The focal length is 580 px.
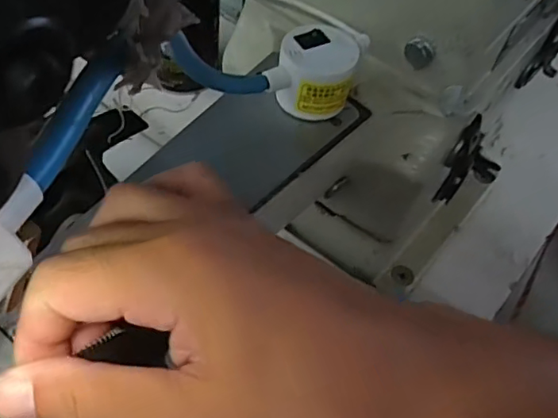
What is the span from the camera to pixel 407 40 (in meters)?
0.291

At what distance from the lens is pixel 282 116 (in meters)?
0.287

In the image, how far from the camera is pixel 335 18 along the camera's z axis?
307 mm

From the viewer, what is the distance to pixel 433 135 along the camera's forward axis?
0.306 meters

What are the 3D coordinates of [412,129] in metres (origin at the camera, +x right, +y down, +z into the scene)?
(0.067, -0.040, 0.303)

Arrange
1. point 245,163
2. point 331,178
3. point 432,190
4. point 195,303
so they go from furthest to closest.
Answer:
1. point 432,190
2. point 331,178
3. point 245,163
4. point 195,303

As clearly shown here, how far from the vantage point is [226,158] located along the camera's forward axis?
10.58 inches

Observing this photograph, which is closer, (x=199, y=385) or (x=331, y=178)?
(x=199, y=385)

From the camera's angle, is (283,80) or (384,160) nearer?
(283,80)

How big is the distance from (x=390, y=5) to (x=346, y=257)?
0.545 feet

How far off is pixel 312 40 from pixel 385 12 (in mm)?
43

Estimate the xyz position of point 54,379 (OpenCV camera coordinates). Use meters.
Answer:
(-0.067, 0.051, 0.167)

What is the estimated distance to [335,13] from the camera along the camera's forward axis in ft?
1.003

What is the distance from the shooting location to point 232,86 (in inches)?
10.16

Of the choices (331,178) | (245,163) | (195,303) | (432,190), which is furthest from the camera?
(432,190)

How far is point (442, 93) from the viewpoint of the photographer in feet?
0.977

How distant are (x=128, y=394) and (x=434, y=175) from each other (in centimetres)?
22.3

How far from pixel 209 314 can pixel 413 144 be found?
0.602 feet

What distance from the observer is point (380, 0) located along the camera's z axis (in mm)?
289

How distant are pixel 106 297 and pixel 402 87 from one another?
0.198 metres

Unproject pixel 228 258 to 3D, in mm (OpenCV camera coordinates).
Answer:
(-15, 14, 167)

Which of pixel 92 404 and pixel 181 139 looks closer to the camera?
pixel 92 404

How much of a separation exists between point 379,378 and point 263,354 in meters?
0.036
